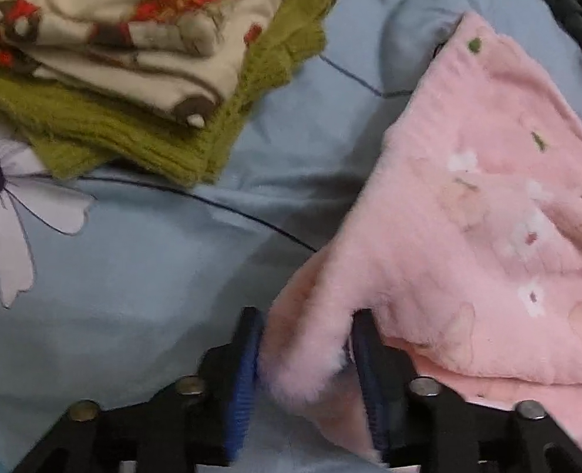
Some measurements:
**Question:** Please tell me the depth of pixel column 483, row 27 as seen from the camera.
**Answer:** 19.8 cm from the camera.

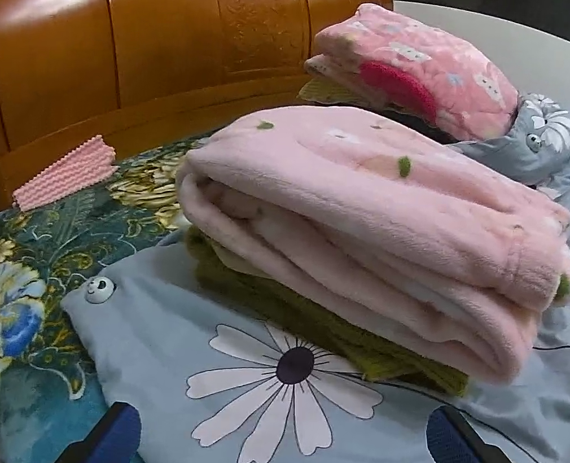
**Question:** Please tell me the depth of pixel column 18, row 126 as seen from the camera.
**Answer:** 51.6 cm from the camera.

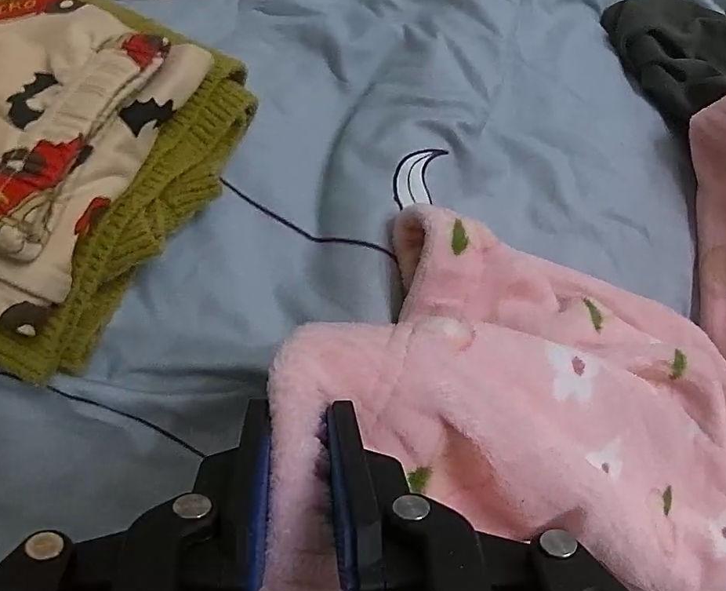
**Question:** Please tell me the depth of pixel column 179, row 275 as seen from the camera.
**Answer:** 21.9 cm from the camera.

